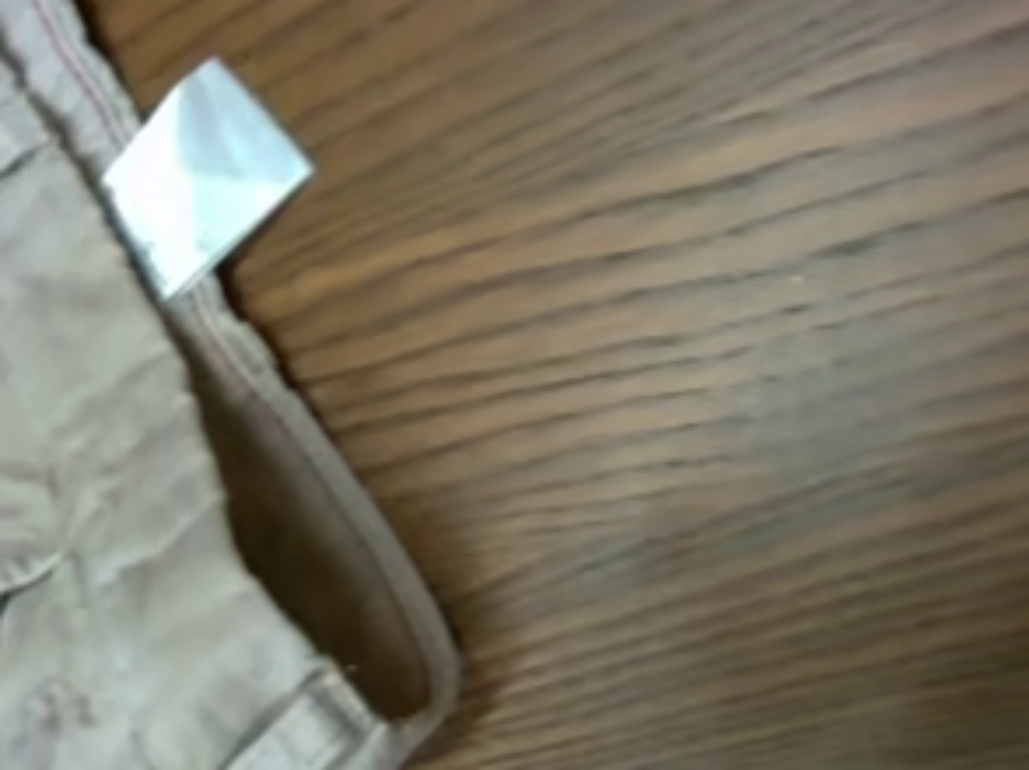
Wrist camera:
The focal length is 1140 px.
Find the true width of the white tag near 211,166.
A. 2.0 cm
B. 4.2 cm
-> B. 4.2 cm
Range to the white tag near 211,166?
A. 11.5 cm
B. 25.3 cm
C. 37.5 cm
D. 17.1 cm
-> B. 25.3 cm
